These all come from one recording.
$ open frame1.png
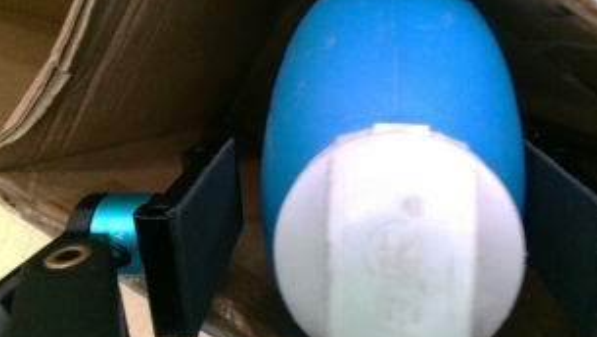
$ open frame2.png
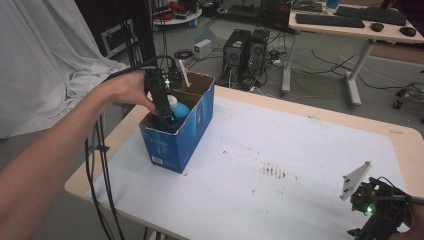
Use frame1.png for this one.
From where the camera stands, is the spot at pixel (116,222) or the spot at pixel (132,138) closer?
The spot at pixel (116,222)

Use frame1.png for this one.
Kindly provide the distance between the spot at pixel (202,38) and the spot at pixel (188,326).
11.3 centimetres

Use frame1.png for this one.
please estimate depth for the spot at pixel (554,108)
13.8 centimetres

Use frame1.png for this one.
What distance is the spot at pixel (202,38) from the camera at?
15.9 centimetres

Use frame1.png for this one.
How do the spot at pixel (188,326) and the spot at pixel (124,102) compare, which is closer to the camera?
The spot at pixel (188,326)

